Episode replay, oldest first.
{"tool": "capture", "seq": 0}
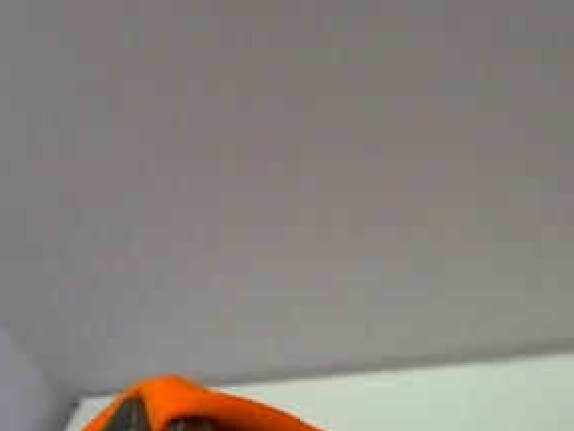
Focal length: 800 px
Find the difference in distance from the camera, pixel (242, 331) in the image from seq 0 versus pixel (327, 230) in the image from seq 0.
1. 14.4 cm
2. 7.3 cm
1
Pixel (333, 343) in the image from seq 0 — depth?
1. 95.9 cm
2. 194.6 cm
1
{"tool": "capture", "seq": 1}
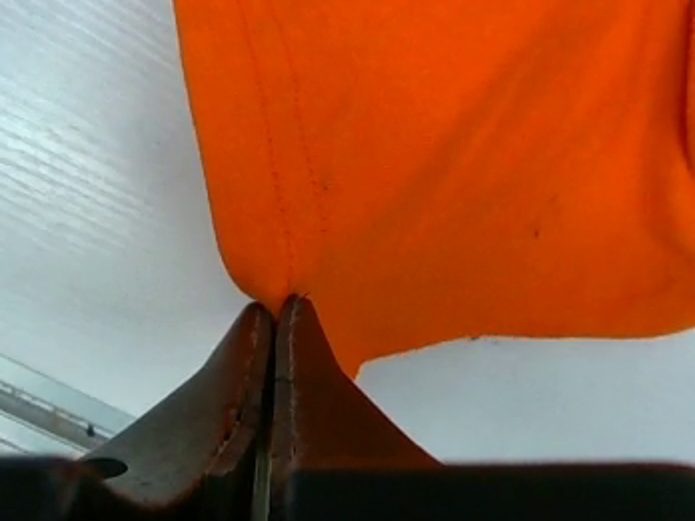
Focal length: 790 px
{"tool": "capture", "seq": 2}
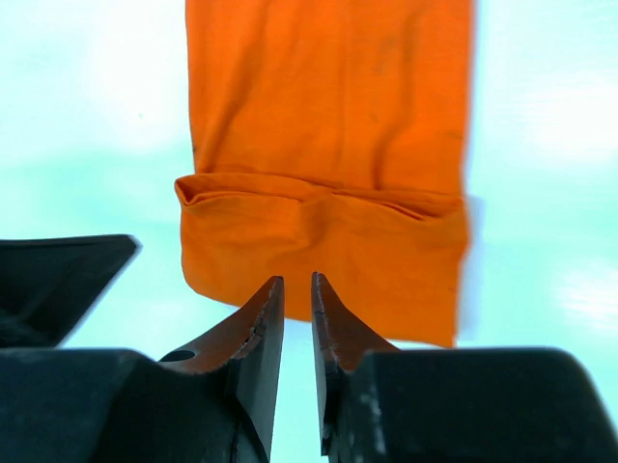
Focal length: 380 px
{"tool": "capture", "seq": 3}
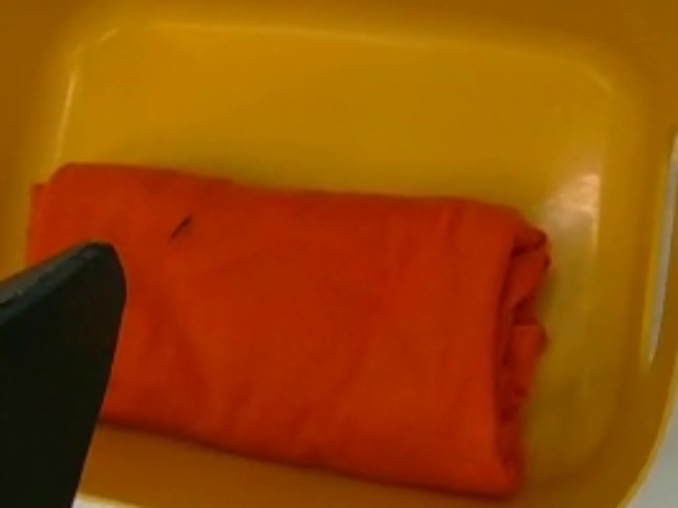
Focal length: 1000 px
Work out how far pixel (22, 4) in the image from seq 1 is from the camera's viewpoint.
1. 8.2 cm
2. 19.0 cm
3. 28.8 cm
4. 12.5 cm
2
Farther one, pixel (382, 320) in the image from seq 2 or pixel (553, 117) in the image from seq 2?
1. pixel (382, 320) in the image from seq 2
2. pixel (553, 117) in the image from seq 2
1
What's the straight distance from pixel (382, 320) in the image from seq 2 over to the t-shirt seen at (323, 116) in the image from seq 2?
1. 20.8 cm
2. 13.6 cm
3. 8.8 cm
2
